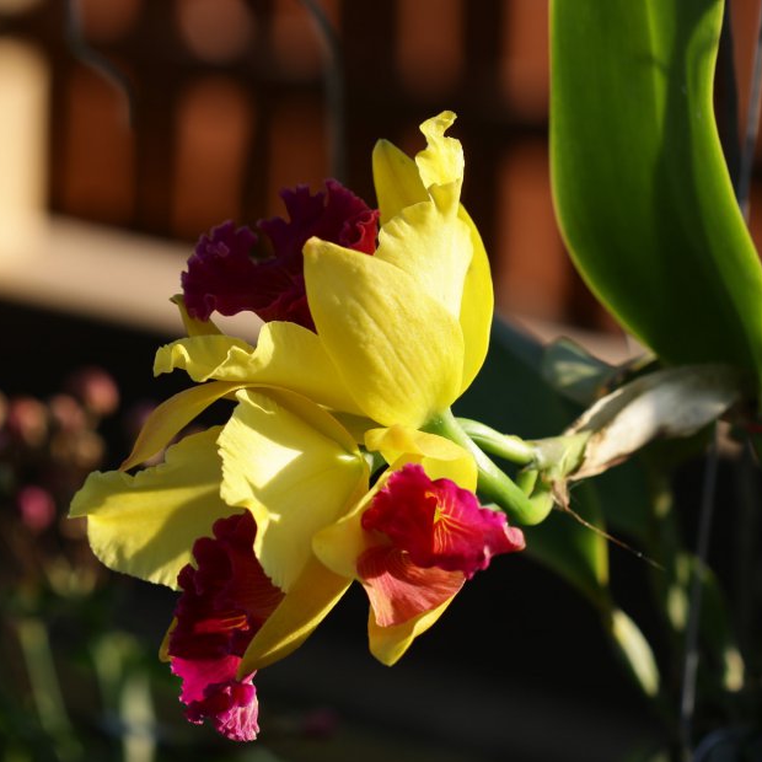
How far off is the ruffled petal located at [417, 191] from the red orchid lip located at [223, 628]?
a. 26.2 cm
b. 16.1 cm
b
Compute the depth of the red orchid lip located at [223, 628] in camera coordinates.
a. 42.8 cm
b. 80.3 cm
b
Please verify whether the lens is less than 40 cm from the ruffled petal located at [417, 191].
a. No
b. Yes
a
camera to the spot at pixel [663, 106] distance pls
a. 133.4 cm
b. 196.0 cm
c. 90.8 cm
c
Please report the distance between the lens and the orchid flower cluster.
a. 326.7 cm
b. 77.8 cm
c. 202.6 cm
d. 125.6 cm
b
Estimate the distance between the camera and the spot at pixel [243, 602].
a. 113.3 cm
b. 79.4 cm
b
So is the spot at pixel [451, 232] further from the camera than 50 cm, would you say?
a. No
b. Yes
b
